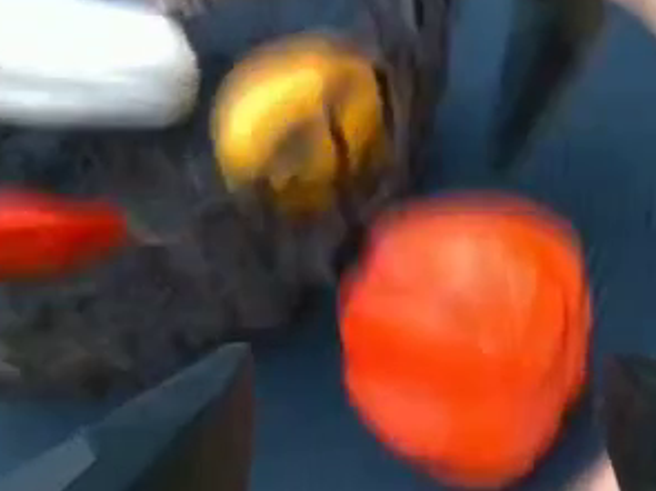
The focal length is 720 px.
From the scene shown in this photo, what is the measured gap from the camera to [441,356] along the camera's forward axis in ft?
0.601

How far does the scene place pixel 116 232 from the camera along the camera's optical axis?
12.95 inches

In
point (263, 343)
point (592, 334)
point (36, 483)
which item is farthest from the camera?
point (263, 343)

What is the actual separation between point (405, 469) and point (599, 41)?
0.659 feet

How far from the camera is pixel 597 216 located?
0.254 meters

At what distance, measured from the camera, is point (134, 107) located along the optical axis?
0.358 m

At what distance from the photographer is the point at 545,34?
0.220 m

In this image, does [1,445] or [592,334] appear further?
[1,445]

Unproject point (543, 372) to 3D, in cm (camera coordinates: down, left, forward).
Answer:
(3.3, -5.6, 18.4)

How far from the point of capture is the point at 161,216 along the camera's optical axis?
330mm

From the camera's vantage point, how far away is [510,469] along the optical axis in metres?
0.199

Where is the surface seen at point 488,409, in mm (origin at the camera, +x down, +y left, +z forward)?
(43, -42, 184)

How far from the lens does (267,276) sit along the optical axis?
0.226 meters

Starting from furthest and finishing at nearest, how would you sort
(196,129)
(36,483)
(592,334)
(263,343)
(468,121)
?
(196,129), (468,121), (263,343), (592,334), (36,483)

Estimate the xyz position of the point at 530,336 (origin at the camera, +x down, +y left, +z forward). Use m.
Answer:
(0.023, -0.052, 0.181)

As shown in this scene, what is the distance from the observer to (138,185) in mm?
348

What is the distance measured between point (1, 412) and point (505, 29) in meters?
0.275

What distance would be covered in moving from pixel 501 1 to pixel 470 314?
0.215 meters

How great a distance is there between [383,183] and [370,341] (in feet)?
0.208

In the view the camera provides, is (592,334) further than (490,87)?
No

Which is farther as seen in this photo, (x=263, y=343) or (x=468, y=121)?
(x=468, y=121)

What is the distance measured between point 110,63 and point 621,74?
0.226 metres

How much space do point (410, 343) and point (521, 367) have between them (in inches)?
1.14
